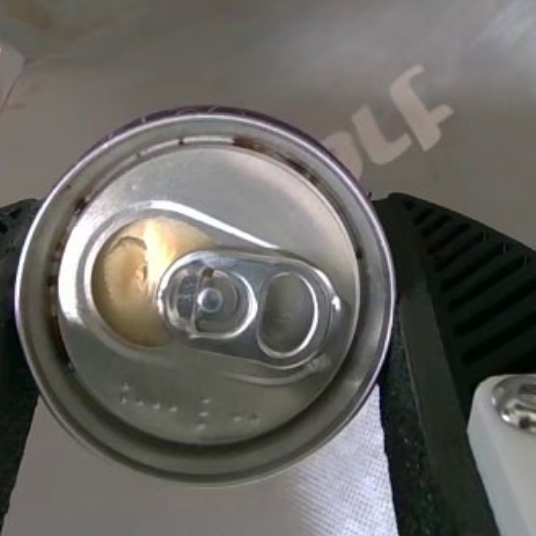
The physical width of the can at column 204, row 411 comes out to 5.5 centimetres.
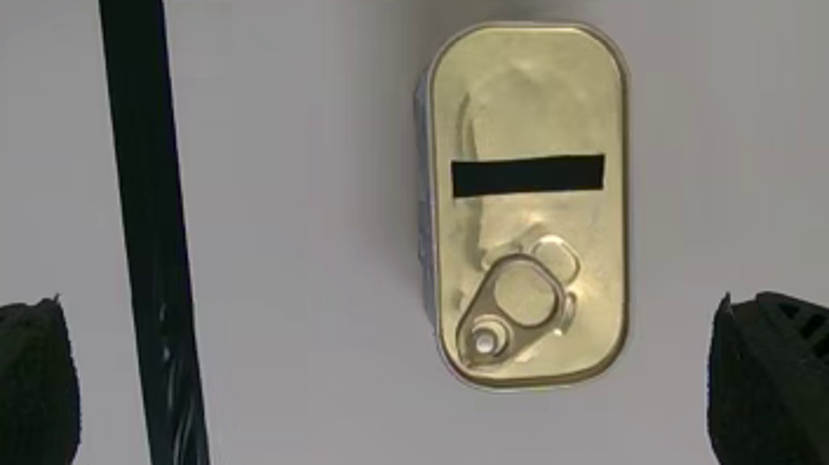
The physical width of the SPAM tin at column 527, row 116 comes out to 5.8 centimetres.
